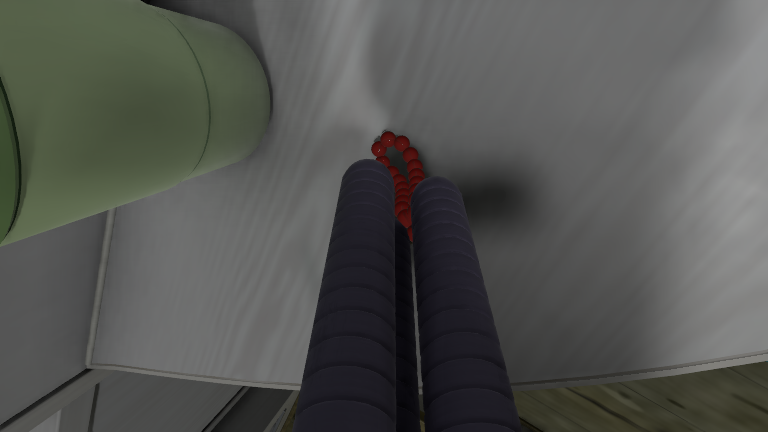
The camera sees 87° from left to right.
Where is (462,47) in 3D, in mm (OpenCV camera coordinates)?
(30, -64, 154)

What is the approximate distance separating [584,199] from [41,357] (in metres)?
0.32

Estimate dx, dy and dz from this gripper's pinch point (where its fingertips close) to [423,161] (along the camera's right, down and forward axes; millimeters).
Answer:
(13, -16, 31)

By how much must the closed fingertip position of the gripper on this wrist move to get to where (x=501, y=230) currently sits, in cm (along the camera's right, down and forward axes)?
(4.5, 1.3, 3.0)

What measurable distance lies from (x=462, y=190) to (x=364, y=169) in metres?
0.06

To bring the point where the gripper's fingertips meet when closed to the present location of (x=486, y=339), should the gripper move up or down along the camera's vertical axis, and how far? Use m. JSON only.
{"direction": "down", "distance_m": 0.031}

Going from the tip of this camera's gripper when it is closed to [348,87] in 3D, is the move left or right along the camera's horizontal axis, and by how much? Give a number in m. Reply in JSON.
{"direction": "left", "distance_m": 0.020}

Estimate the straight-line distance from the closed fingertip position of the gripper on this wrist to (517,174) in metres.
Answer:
0.05

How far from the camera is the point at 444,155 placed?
16.9 cm

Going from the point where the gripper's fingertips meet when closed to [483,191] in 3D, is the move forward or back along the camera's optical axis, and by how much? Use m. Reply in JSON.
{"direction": "forward", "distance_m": 0.027}

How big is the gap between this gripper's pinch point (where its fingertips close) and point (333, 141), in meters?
0.06

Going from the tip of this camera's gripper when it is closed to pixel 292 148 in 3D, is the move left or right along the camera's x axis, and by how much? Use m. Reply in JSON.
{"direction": "left", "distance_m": 0.047}

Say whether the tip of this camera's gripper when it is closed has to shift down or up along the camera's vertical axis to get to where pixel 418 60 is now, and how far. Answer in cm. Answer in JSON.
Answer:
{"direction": "up", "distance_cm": 5.5}

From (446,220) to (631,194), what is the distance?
0.286ft

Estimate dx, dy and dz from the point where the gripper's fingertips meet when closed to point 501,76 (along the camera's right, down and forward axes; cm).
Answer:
(4.0, -4.6, 1.2)

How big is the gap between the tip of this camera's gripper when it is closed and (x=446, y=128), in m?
0.04

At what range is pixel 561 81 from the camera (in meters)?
0.15

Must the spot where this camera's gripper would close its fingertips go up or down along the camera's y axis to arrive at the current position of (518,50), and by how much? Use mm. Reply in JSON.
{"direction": "up", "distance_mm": 54}

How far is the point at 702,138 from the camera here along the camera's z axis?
13.9cm

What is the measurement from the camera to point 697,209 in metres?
0.15
